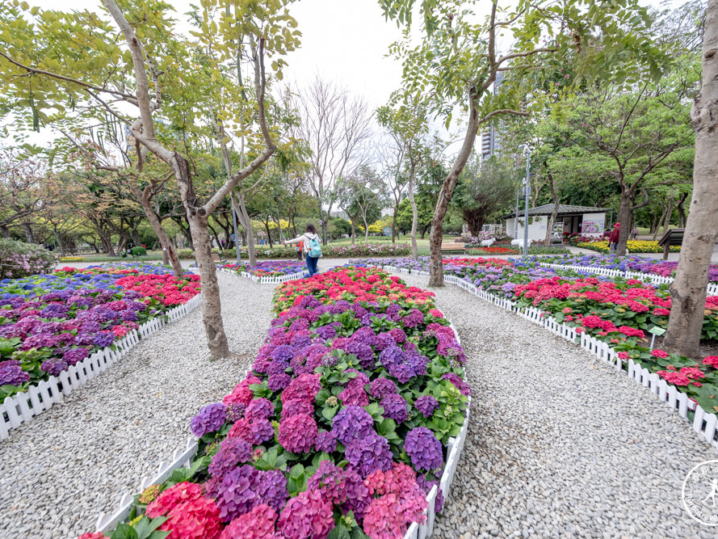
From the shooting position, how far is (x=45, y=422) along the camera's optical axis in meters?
2.68

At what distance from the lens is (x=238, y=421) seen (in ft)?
6.07

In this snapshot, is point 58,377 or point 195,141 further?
point 195,141

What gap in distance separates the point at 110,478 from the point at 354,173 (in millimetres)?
22447

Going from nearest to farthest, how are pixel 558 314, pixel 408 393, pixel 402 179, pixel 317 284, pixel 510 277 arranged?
1. pixel 408 393
2. pixel 558 314
3. pixel 317 284
4. pixel 510 277
5. pixel 402 179

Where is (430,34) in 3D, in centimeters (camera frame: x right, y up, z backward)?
(137, 450, -529)

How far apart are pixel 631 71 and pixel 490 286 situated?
430 centimetres

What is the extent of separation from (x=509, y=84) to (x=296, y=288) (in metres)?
5.89

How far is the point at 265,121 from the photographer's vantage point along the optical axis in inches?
129

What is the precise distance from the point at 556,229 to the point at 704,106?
24.5 meters

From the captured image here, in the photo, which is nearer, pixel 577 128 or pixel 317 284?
pixel 317 284

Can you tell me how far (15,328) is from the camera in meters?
3.50

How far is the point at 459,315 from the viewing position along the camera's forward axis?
5.67 m

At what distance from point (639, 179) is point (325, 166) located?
1522cm

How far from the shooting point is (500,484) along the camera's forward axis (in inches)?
80.0

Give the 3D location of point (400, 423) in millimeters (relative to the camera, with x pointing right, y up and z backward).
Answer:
(290, -1093, -1948)

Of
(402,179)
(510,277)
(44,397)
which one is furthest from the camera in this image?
(402,179)

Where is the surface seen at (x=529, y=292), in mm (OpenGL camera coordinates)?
(3294, -443, -5355)

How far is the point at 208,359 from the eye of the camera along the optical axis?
394cm

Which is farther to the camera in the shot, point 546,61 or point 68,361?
point 546,61

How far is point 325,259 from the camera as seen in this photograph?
55.0 feet

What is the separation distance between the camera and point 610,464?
85.6 inches

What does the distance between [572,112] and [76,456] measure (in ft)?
47.8
